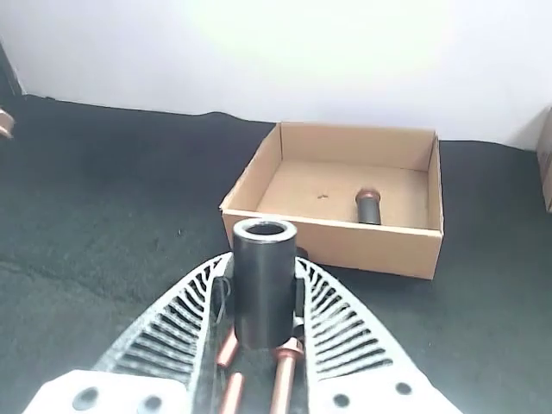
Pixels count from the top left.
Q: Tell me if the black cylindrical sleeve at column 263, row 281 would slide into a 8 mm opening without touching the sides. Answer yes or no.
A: No.
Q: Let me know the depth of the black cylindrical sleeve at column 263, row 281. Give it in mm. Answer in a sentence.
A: Looking through the camera, the black cylindrical sleeve at column 263, row 281 is about 111 mm away.
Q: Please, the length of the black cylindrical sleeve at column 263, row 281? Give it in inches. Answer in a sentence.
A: Measured end to end, the black cylindrical sleeve at column 263, row 281 is approximately 1.5 in.
